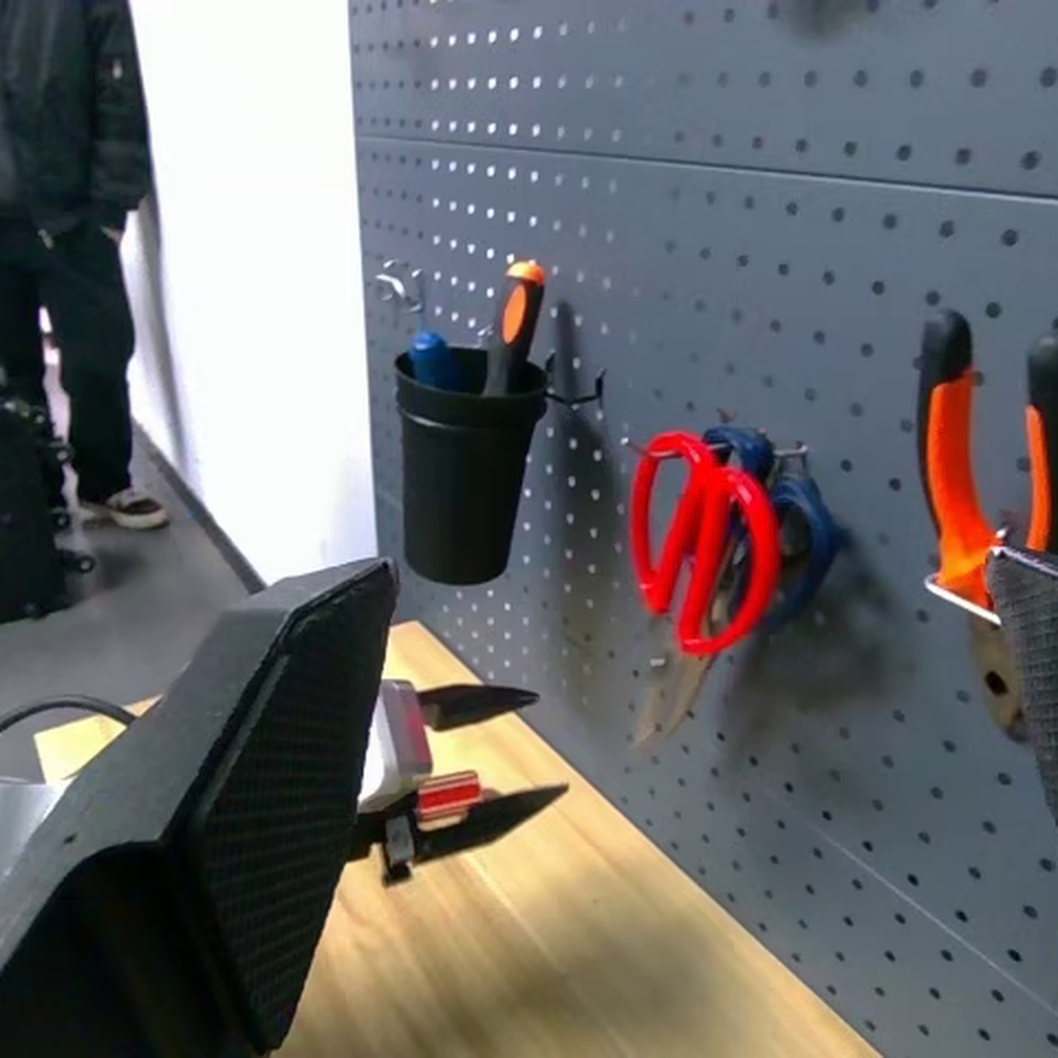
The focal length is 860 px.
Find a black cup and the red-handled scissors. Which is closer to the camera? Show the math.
Black cup: at (463, 439), depth ≈ 43.8 cm
Red-handled scissors: at (719, 490), depth ≈ 34.5 cm
Depths: 34.5 < 43.8
Answer: red-handled scissors
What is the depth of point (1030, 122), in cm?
27.4
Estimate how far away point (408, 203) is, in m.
0.61
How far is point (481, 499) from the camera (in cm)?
46.1
